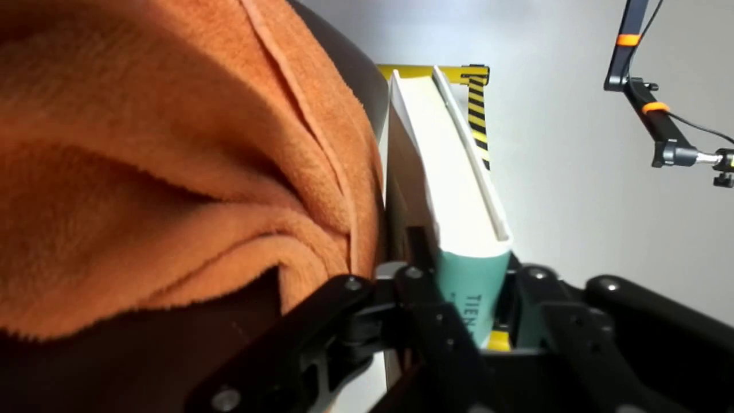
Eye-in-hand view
Between the spot at pixel column 129, row 92 and the spot at pixel column 272, row 59, what's the distance? Use centimetres.

9.1

What's the depth to the spot at pixel column 255, row 292? Use centimetres.

16.7

From this vantage point, how far off is the spot at pixel column 272, row 59? Use centimetres.

18.6

Compare the depth of the spot at pixel column 42, row 375 and the spot at pixel column 654, row 198; which is closer to the camera?

spot at pixel column 42, row 375

What is the depth value of the spot at pixel column 26, row 305? Use centimetres.

9.5

Compute the depth of the spot at pixel column 169, row 138 in camera coordinates. Use centimetres.

11.6

